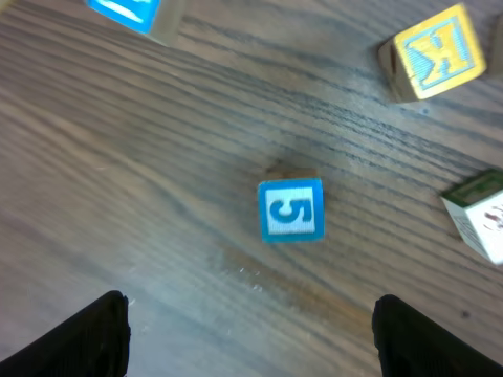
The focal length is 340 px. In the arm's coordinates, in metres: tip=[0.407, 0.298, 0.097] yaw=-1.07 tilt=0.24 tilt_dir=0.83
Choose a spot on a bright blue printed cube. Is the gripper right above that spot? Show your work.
Bright blue printed cube: at (290, 197)
Spot straight below the gripper: (271, 229)
Gap right in the picture ≈ 0.008 m
Gap up in the picture ≈ 0.017 m
Picture right, in the arm's axes = (cos(yaw), sin(yaw)) = (cos(-1.07), sin(-1.07)) = (0.480, -0.877)
Picture up, in the arm's axes = (-sin(yaw), cos(yaw)) = (0.877, 0.480)
Move = gap right × picture right + gap up × picture up = 0.008 × (0.480, -0.877) + 0.017 × (0.877, 0.480) = (0.019, 0.001) m
Goal = tip + move = (0.407, 0.298) + (0.019, 0.001) = (0.426, 0.299) m
Distance to move = √(0.019² + 0.001²) = 0.019 m
Lined up (within 0.02 m)? 0.019 < 0.02, so yes
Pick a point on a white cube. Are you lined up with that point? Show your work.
White cube: at (496, 208)
Spot straight below the gripper: (271, 229)
Gap right in the picture ≈ 0.101 m
Gap up in the picture ≈ 0.014 m
Picture right, in the arm's axes = (cos(yaw), sin(yaw)) = (cos(-1.07), sin(-1.07)) = (0.480, -0.877)
Picture up, in the arm's axes = (-sin(yaw), cos(yaw)) = (0.877, 0.480)
Move = gap right × picture right + gap up × picture up = 0.101 × (0.480, -0.877) + 0.014 × (0.877, 0.480) = (0.061, -0.082) m
Goal = tip + move = (0.407, 0.298) + (0.061, -0.082) = (0.468, 0.216) m
Distance to move = √(0.061² + (-0.082)²) = 0.102 m
Lined up (within 0.02 m)? 0.102 ≥ 0.02, so no
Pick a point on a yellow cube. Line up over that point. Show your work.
Yellow cube: at (431, 59)
Spot straight below the gripper: (271, 229)
Gap right in the picture ≈ 0.066 m
Gap up in the picture ≈ 0.079 m
Picture right, in the arm's axes = (cos(yaw), sin(yaw)) = (cos(-1.07), sin(-1.07)) = (0.480, -0.877)
Picture up, in the arm's axes = (-sin(yaw), cos(yaw)) = (0.877, 0.480)
Move = gap right × picture right + gap up × picture up = 0.066 × (0.480, -0.877) + 0.079 × (0.877, 0.480) = (0.101, -0.020) m
Goal = tip + move = (0.407, 0.298) + (0.101, -0.020) = (0.508, 0.278) m
Distance to move = √(0.101² + (-0.020)²) = 0.103 m
Lined up already (within 0.02 m)? 0.103 ≥ 0.02, so no
